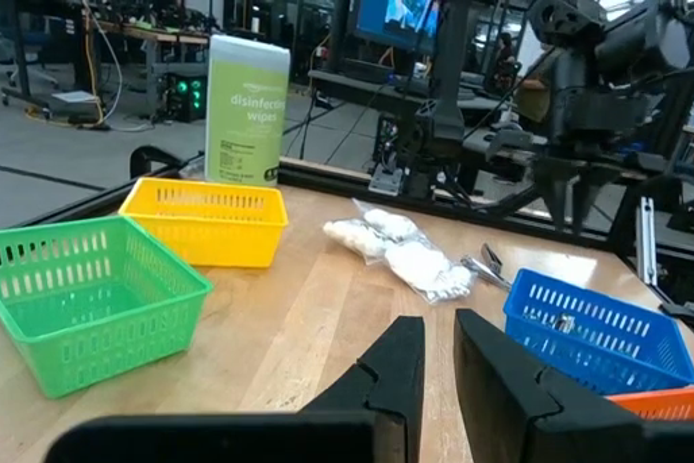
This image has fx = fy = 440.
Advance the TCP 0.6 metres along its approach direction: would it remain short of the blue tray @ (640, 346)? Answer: no
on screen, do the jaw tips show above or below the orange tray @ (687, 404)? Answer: In the frame, the jaw tips are above the orange tray @ (687, 404).
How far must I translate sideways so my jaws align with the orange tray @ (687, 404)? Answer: 20.3 centimetres right, more or less.
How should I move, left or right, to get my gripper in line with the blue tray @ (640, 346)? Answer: It's right for the blue tray @ (640, 346).
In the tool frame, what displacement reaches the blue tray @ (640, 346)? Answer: The gripper should go 23.0 centimetres right, 18.3 centimetres down and 27.5 centimetres forward.
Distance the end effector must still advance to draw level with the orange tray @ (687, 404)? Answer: 16.3 centimetres more.
